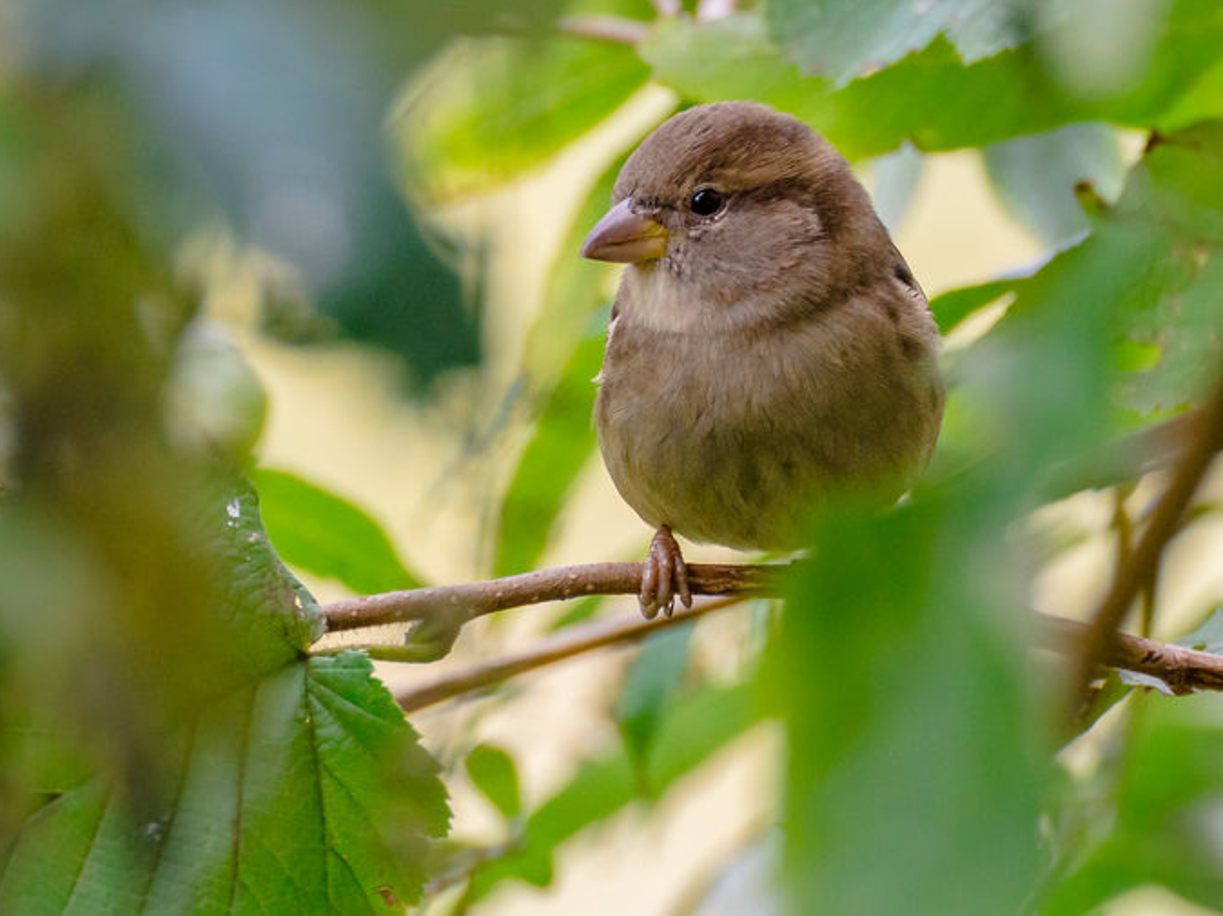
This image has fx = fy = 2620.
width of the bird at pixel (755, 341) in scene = 7.7 centimeters
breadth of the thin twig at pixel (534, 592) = 0.5 centimeters
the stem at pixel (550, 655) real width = 0.5 centimeters
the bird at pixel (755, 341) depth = 60.7 centimeters
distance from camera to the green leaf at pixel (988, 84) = 49.4 centimeters
